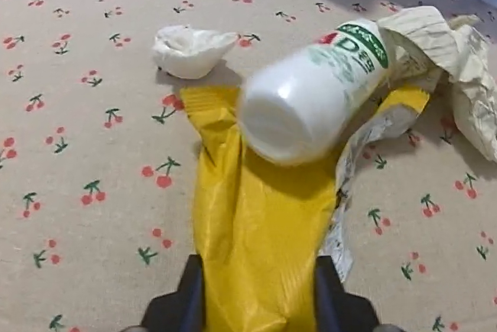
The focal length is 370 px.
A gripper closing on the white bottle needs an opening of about 1.3 inches.
